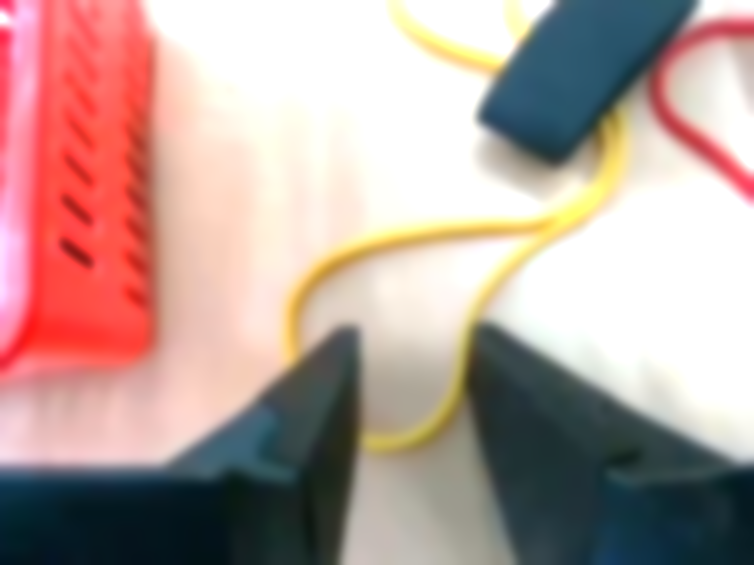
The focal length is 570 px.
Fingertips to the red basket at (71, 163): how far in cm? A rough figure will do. 7 centimeters
